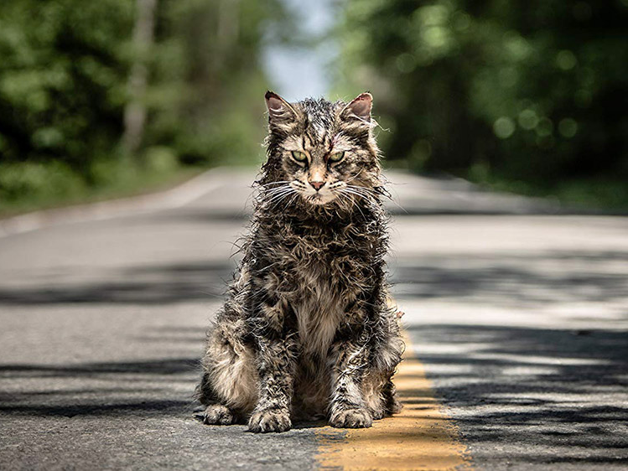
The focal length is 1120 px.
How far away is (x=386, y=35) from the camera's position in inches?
1802

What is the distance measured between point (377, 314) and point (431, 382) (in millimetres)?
1519

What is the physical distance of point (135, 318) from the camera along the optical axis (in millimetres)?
9041

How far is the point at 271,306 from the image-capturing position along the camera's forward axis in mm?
4720

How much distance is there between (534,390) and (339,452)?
1.80m

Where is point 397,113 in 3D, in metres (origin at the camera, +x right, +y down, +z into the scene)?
(5.10, -7.42, 68.27)

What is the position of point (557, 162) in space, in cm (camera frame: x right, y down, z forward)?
(898, -271, 4155)

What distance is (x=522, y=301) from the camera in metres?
10.1

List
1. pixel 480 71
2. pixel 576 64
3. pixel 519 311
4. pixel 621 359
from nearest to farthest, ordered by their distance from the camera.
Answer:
pixel 621 359, pixel 519 311, pixel 576 64, pixel 480 71

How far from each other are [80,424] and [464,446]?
179 centimetres

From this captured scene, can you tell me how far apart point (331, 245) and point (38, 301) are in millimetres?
6146

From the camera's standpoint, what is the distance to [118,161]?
43.8 metres

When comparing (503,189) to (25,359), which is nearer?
(25,359)

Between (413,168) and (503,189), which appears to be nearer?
(503,189)

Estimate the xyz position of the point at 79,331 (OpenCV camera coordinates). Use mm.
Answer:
(-1760, 720, 8380)

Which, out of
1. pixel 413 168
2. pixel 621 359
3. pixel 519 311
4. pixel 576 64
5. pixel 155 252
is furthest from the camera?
pixel 413 168

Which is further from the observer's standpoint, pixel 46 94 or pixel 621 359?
pixel 46 94

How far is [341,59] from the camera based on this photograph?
62.7 meters

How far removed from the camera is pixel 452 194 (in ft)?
115

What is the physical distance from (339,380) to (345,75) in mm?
61324

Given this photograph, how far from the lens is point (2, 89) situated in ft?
104

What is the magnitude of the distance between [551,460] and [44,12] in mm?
35921

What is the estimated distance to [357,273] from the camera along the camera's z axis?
15.6 feet
